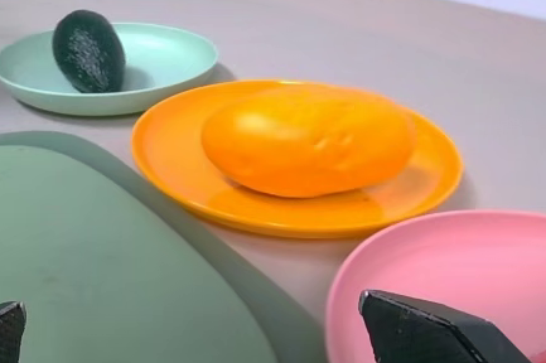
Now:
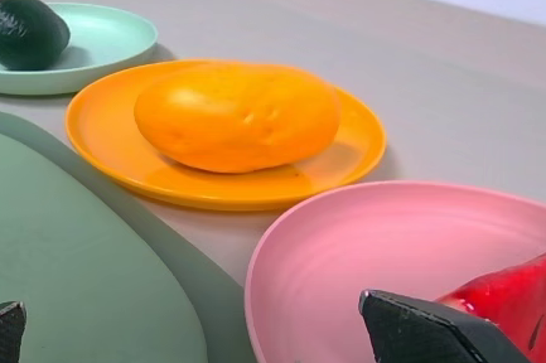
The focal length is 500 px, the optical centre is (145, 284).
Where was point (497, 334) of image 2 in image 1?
on the gripper
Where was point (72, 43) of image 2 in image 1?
[132, 64]
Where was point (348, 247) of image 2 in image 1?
[427, 279]
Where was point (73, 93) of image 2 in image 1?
[138, 114]
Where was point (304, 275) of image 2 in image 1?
hidden
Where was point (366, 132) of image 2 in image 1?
[440, 156]
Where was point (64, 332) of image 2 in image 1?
[137, 359]
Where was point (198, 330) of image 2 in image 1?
[272, 362]
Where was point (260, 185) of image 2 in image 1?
[330, 211]
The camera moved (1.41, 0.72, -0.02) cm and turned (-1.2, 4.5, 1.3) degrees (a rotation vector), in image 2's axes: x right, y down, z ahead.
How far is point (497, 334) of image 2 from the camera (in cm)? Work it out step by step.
Match in image 1: it moves with the camera, so can't triangulate
Depth by eye ≈ 7.3 cm
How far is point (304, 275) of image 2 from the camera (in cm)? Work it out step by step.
Match in image 1: hidden, so can't triangulate
Depth by eye ≈ 21.6 cm
